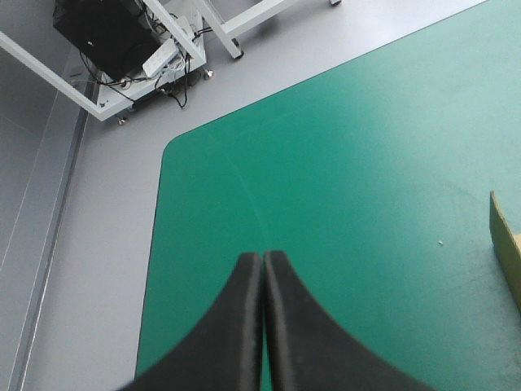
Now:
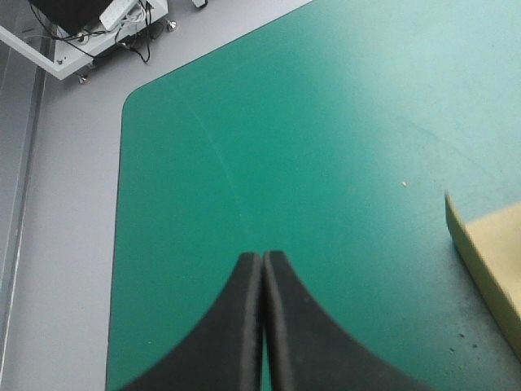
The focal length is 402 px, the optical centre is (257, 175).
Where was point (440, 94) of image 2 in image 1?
[476, 155]
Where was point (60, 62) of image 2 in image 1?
[102, 105]
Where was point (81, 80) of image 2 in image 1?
[121, 122]
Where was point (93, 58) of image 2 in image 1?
[133, 102]
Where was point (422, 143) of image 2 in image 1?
[457, 203]
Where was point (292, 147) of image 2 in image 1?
[325, 198]
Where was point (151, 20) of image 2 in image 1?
[190, 69]
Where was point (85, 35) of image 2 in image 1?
[128, 81]
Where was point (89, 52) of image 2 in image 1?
[130, 96]
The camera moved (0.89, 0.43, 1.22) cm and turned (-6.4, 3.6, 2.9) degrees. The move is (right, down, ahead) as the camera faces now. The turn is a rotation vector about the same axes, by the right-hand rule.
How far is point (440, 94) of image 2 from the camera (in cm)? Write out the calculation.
Match in image 1: (476, 155)
Lens distortion: small
Without the rotation = (476, 155) rotated by (6.4, -3.6, -2.9) degrees = (445, 101)
Disparity in y = 101 - 94 = 7 px, too small to triangulate
Depth by eye ≈ 40.6 cm
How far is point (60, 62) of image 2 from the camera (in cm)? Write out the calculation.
Match in image 1: (102, 105)
Lens distortion: small
Without the rotation = (102, 105) rotated by (6.4, -3.6, -2.9) degrees = (63, 64)
Disparity in x = 63 - 60 = 3 px, too small to triangulate
Depth by eye ≈ 241.1 cm
